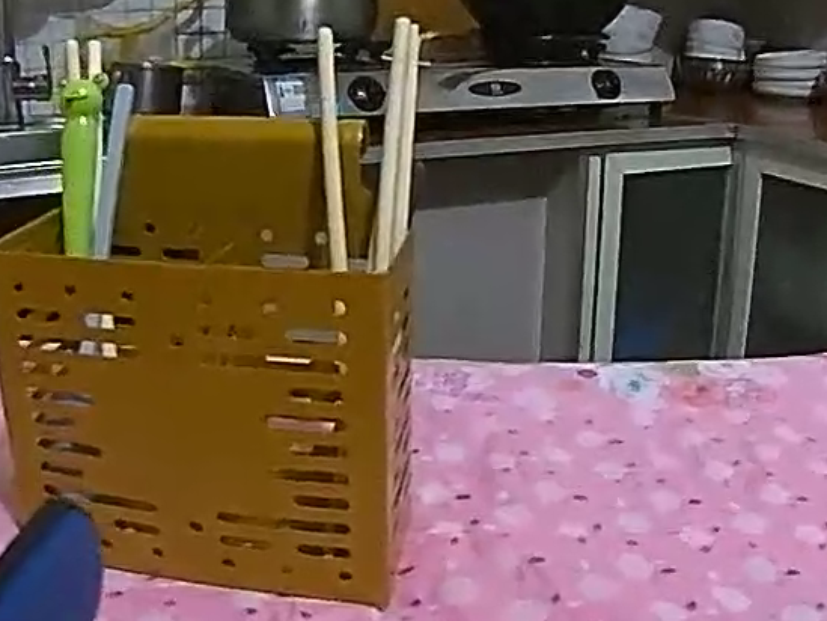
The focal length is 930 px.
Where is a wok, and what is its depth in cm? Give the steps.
Position in the image: (544, 0)
Endpoints: (471, 19), (620, 12)
Apparent size = sqrt((620 - 471)^2 + (19 - 12)^2) = 149 px
Actual size ≈ 25.7 cm
Distance from the camera = focal length * actual size / apparent size = 930 * 25.7 / 149 = 160.4 cm
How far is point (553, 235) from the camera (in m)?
1.473
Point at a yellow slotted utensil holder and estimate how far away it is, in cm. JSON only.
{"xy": [205, 400], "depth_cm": 30.6}
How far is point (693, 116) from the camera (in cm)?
158.9
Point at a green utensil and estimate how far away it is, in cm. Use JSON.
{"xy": [80, 159], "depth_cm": 35.3}
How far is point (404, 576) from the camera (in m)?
0.339
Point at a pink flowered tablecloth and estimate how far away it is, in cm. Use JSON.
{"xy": [702, 520], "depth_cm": 37.8}
